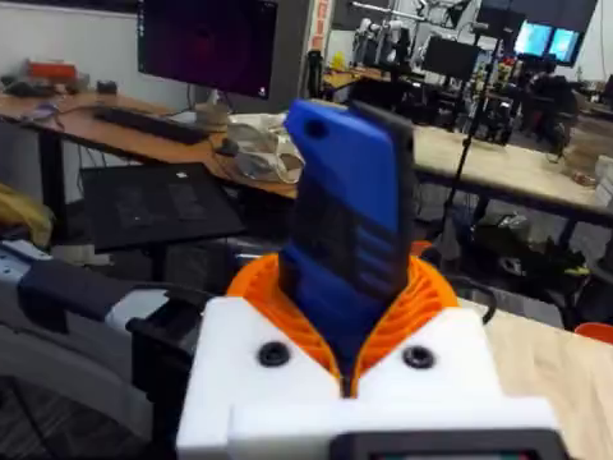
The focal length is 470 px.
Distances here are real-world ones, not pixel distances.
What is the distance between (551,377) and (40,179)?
2.193 metres

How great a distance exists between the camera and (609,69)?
5.159 meters

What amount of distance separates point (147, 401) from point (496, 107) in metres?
2.756

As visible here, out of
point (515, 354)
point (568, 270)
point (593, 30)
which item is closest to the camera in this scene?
point (515, 354)

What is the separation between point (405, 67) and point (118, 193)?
3366 mm

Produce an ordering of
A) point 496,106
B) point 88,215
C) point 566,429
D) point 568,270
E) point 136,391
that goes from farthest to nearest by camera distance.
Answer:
point 496,106, point 568,270, point 88,215, point 566,429, point 136,391

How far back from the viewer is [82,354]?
39.0cm

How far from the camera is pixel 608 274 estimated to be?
129.8 cm

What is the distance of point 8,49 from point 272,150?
1.166 metres

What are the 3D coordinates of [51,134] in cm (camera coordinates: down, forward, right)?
(-30.2, 152.3, -80.2)

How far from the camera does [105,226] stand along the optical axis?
0.836 m

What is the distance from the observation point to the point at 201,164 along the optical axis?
115.1 cm

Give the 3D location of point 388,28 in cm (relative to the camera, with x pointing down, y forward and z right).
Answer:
(-187.6, 428.1, 76.9)

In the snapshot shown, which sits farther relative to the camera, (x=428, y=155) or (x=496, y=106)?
(x=496, y=106)

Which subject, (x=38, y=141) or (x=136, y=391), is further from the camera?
(x=38, y=141)

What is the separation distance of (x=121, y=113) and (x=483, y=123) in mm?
1943

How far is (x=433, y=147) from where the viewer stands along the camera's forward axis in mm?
2310

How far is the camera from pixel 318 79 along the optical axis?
132.25 inches

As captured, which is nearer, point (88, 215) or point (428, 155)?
point (88, 215)

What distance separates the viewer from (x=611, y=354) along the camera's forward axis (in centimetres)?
79.3

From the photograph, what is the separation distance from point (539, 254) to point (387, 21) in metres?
3.497

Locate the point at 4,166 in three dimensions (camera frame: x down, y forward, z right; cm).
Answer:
(-25.9, 197.5, -122.5)

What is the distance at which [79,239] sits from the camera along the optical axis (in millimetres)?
2224
